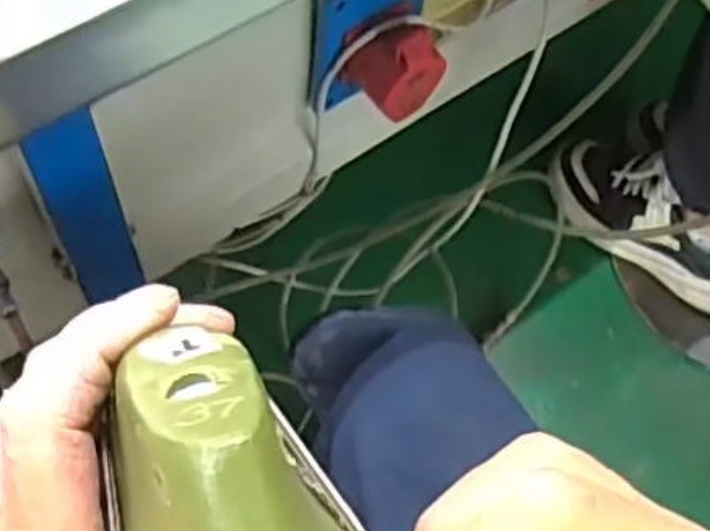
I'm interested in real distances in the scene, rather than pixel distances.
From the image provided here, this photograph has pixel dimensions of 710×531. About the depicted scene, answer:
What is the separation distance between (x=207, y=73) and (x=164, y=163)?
0.084 m

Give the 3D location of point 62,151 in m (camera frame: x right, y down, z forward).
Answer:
(-0.198, -0.077, 0.630)

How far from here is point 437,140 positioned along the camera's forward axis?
1.142 m

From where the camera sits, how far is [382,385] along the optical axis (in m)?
0.514

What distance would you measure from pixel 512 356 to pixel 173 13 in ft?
2.574

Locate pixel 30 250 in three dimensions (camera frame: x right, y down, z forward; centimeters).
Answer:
(-26.2, -1.2, 75.0)

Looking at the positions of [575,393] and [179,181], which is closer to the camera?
[179,181]

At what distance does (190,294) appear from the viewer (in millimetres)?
1062

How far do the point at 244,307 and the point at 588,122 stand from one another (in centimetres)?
52.9

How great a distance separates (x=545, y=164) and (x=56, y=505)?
1.042 meters

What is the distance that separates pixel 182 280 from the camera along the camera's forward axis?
1.059 m

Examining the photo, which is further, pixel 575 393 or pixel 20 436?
pixel 575 393

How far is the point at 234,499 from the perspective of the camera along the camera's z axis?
16.8 cm

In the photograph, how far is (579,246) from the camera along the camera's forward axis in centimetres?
115.4

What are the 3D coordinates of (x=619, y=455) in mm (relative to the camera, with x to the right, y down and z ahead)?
(311, 223, 1077)

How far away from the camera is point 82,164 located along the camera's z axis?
0.650 metres

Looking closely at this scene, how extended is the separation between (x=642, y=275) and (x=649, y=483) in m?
0.253

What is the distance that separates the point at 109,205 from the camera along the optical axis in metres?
0.703

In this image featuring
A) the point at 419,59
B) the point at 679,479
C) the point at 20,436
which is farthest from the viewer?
the point at 679,479

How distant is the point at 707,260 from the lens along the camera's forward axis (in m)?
1.076

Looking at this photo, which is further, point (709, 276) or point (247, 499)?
point (709, 276)

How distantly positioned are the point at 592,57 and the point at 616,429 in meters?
0.443

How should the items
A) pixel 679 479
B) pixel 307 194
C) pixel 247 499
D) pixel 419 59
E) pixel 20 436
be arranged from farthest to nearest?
1. pixel 679 479
2. pixel 307 194
3. pixel 419 59
4. pixel 20 436
5. pixel 247 499
